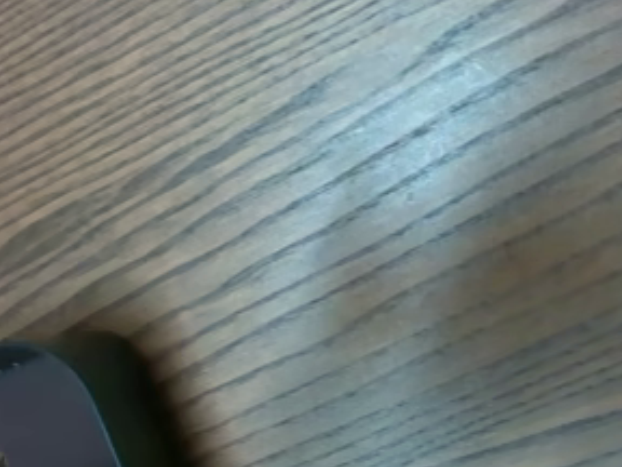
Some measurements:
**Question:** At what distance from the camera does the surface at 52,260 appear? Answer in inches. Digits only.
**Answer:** 9.3

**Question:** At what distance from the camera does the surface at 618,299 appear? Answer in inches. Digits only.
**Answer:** 7.7

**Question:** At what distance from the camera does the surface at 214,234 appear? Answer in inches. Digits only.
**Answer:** 8.7

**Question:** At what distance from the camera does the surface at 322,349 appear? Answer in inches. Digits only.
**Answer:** 8.5

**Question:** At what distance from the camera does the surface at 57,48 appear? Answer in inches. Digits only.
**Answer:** 8.9

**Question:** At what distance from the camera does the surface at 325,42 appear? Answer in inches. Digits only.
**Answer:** 8.1

